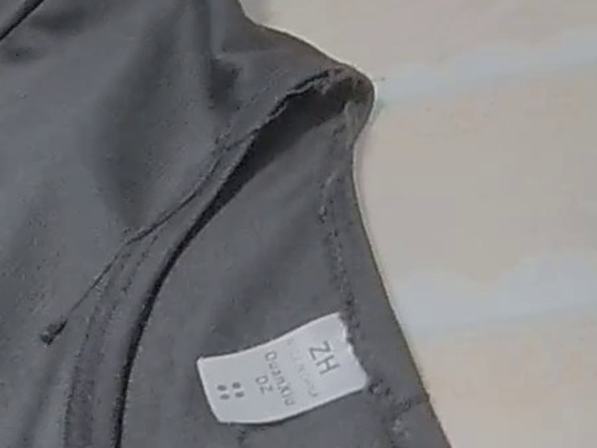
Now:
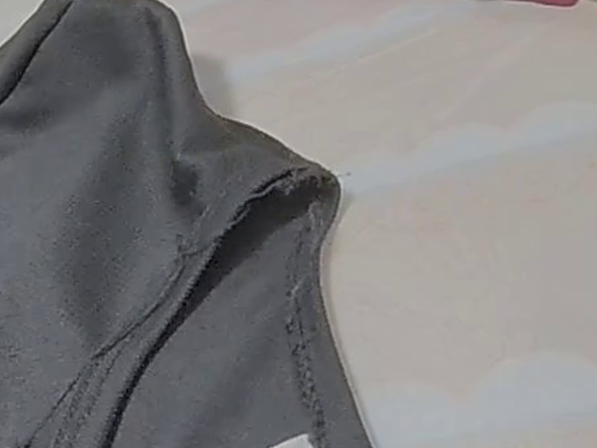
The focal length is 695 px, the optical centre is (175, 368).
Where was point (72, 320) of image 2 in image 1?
[109, 207]
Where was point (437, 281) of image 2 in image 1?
[465, 181]
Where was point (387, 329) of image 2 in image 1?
[416, 222]
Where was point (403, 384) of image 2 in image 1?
[430, 272]
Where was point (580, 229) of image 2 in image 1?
out of view
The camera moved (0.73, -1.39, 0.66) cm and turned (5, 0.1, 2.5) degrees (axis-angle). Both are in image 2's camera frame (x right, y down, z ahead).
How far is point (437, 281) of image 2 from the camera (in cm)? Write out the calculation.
In image 1: (465, 181)
Lens distortion: too large to triangulate
Estimated depth ≈ 15.3 cm
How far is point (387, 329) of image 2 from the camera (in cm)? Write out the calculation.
In image 1: (416, 222)
Lens distortion: too large to triangulate
Estimated depth ≈ 15.1 cm
